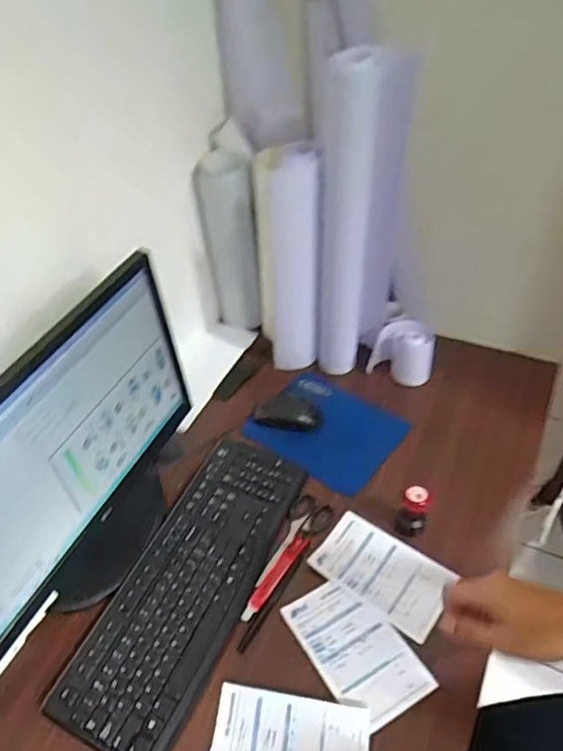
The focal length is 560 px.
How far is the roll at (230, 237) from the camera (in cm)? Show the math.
Edge pixels: (220, 146), (233, 327)
True span: about 31.5 cm
Span in the image = sqrt((233 - 220)^2 + (327 - 146)^2) = 181 px
Distance = focal length * true span / span in the image = 560 * 31.5 / 181 = 97.5 cm
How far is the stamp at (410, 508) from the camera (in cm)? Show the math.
Edge pixels: (422, 486), (405, 537)
True span: about 7.0 cm
Span in the image = sqrt((422 - 405)^2 + (537 - 486)^2) = 54 px
Distance = focal length * true span / span in the image = 560 * 7.0 / 54 = 72.6 cm
